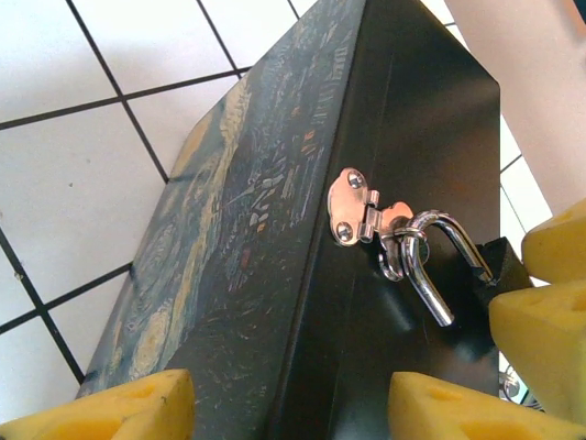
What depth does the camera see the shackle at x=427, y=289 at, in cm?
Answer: 11.4 centimetres.
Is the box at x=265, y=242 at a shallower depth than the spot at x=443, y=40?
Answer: Yes.
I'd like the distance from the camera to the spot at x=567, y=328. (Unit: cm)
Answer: 8.9 centimetres.
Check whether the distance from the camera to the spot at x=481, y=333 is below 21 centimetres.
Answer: Yes.
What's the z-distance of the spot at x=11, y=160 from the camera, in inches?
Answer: 9.2 inches.
